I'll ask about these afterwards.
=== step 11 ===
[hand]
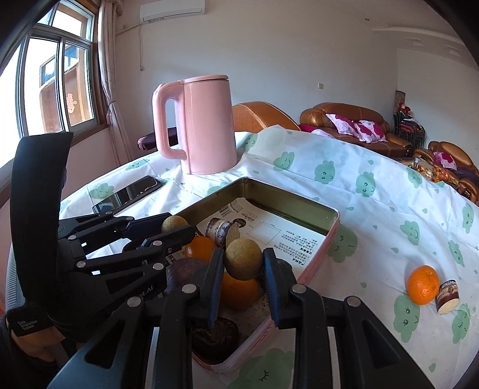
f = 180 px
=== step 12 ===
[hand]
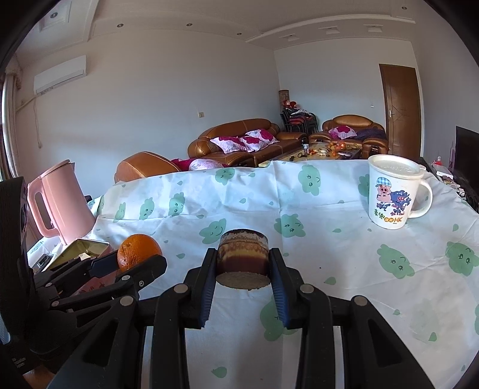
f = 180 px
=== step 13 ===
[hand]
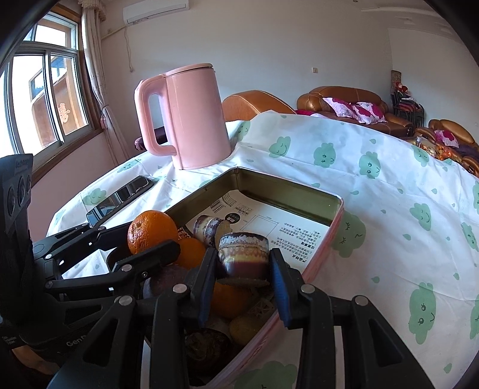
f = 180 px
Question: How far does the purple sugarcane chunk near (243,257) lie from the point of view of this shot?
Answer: 103 mm

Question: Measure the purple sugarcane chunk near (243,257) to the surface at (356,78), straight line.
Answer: 3727 mm

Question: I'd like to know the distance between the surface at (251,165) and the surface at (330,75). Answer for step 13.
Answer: 3056 mm

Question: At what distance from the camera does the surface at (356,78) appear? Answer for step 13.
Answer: 2193 mm

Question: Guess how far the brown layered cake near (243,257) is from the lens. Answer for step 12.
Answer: 102 mm

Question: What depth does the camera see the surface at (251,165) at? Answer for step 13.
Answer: 318 mm

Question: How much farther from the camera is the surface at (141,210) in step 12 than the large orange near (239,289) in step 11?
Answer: 272 mm

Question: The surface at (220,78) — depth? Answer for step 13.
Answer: 1879 mm

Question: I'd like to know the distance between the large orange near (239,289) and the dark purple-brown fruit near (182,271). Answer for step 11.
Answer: 48 mm

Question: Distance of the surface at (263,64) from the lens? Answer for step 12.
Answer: 3391 mm

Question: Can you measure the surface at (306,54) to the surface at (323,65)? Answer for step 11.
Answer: 339 mm

